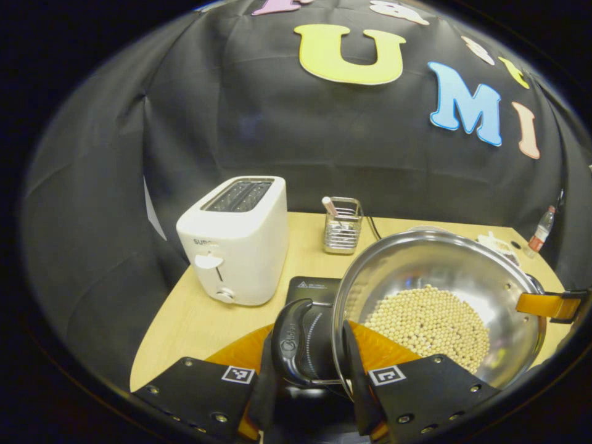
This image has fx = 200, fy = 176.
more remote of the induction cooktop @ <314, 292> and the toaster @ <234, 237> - The induction cooktop.
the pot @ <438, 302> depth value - 0.195 meters.
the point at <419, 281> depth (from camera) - 0.223 meters.
